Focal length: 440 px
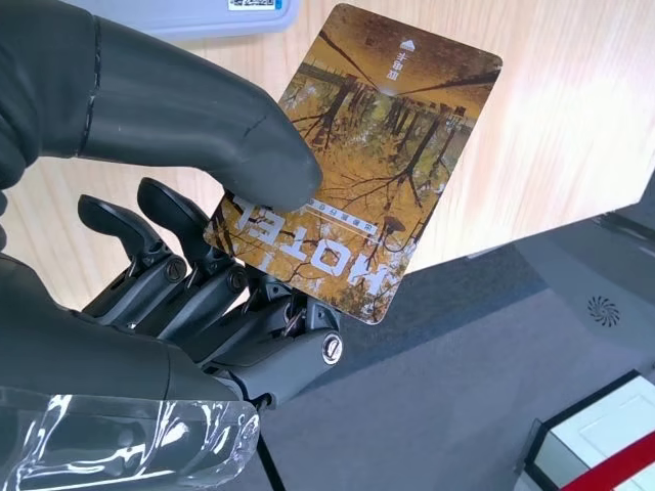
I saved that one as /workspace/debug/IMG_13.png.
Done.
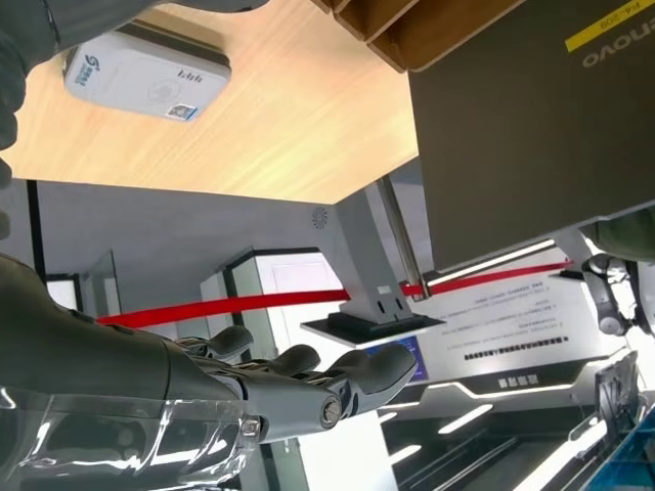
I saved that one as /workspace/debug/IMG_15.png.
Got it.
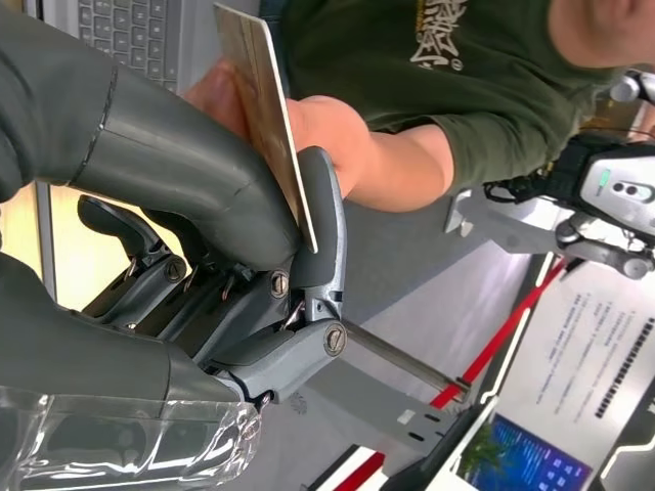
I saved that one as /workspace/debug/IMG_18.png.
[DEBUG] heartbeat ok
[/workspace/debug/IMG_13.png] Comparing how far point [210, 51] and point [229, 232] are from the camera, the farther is point [210, 51].
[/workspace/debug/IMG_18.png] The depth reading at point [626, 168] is 1853 millimetres.
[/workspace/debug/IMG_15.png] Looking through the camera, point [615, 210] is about 278 millimetres away.
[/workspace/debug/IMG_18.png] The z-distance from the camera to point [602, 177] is 1893 millimetres.
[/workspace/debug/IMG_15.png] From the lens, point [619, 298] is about 2344 millimetres away.
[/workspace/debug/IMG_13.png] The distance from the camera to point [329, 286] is 123 millimetres.
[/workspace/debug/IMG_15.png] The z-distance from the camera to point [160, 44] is 356 millimetres.
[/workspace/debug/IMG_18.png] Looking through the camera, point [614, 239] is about 2142 millimetres away.
